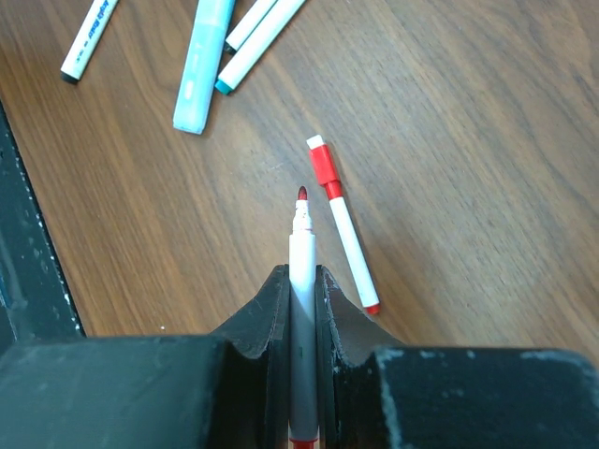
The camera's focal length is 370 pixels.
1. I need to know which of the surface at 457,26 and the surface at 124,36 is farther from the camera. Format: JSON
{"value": "surface at 124,36"}
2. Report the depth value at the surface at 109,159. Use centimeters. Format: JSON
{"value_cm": 28.7}
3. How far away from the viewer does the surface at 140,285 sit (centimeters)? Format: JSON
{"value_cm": 27.4}
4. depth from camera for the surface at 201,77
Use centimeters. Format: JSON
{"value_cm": 24.7}
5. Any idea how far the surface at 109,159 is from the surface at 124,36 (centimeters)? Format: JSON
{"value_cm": 9.9}
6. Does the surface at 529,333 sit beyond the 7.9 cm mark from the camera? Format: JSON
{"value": true}
